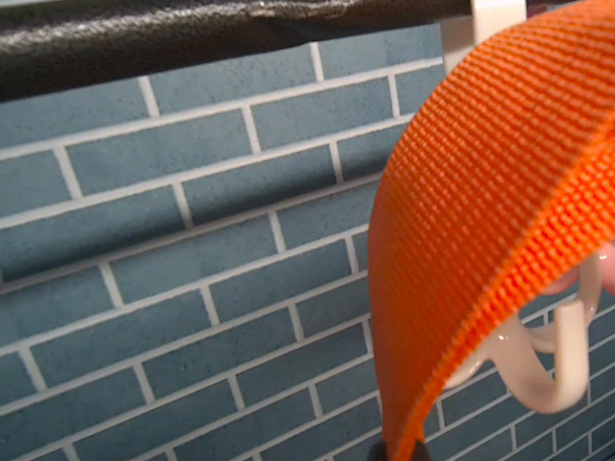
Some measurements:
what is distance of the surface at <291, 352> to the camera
The surface at <291, 352> sits about 42.8 centimetres away.
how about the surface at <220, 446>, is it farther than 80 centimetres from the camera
No
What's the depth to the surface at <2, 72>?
The camera is 9.7 centimetres from the surface at <2, 72>.
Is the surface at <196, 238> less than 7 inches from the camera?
No
